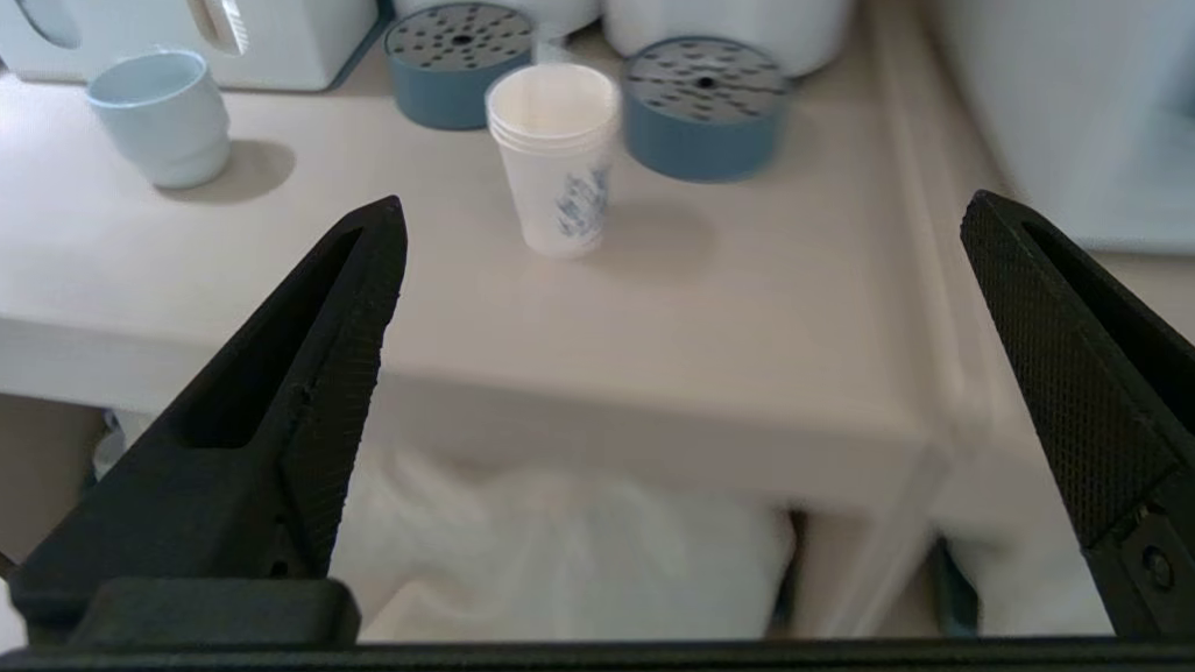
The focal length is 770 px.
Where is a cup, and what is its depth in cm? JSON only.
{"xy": [154, 94], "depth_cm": 52.5}
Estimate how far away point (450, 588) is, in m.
0.77
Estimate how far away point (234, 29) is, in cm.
58.9
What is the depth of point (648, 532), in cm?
71.1
